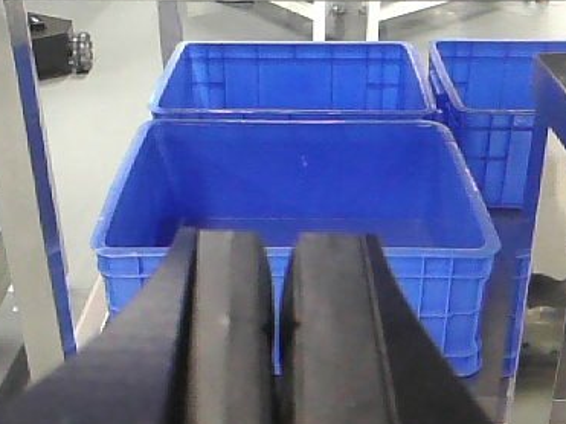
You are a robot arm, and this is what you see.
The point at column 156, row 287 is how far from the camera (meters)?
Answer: 0.101
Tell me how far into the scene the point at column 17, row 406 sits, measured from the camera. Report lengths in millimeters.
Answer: 72
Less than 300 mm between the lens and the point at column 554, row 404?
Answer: no
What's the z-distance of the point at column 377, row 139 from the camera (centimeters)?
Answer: 104.2
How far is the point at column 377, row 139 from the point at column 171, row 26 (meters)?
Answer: 0.498
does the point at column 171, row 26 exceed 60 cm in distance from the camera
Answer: yes
